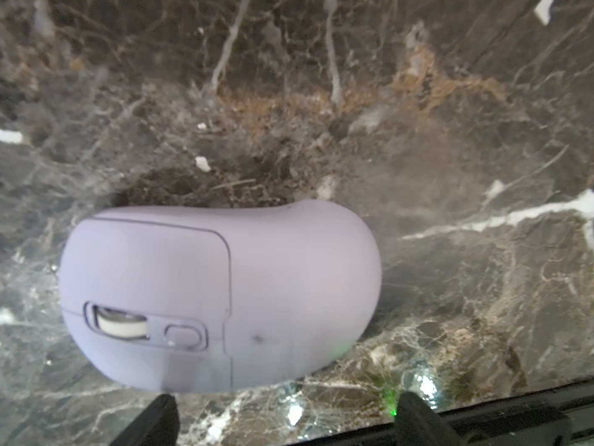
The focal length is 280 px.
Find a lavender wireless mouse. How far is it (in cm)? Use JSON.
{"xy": [208, 299], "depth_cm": 7.7}
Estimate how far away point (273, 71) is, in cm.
9.4
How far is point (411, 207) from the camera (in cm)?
11.9
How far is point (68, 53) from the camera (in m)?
0.082
